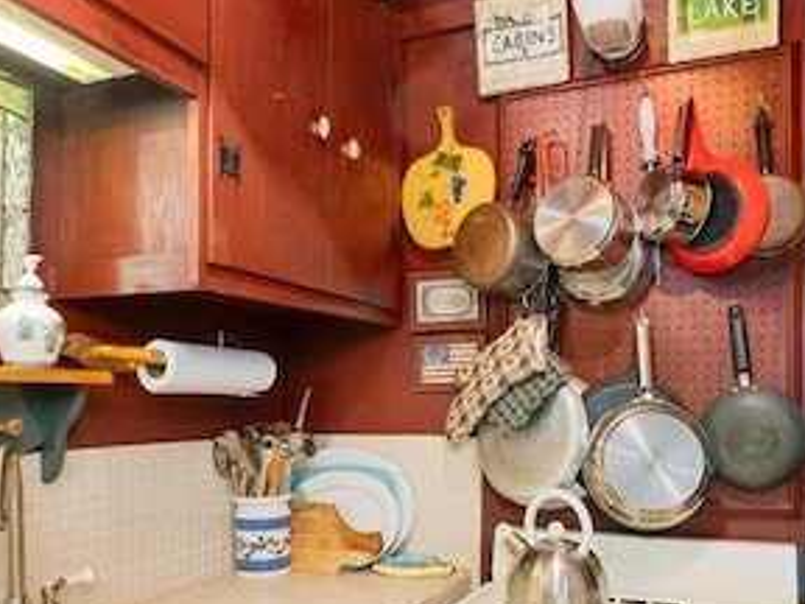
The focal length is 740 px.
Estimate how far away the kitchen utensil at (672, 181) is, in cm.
153.4
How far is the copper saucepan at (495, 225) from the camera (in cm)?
164.1
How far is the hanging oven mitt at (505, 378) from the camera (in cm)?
160.9
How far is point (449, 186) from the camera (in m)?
1.79
